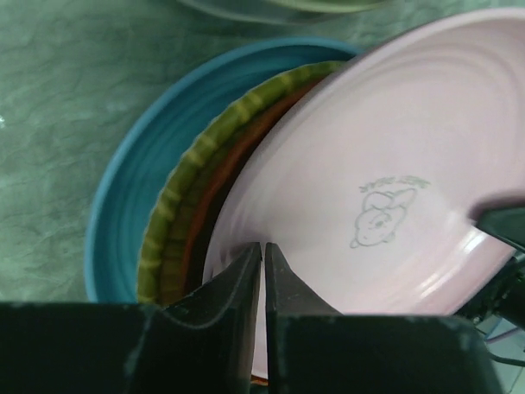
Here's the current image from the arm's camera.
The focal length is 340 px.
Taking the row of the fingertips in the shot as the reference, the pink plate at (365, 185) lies above it.
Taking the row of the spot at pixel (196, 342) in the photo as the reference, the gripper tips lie above it.
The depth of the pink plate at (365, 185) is 162 mm.
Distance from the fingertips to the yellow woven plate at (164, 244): 43 mm.
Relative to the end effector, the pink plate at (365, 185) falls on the right.
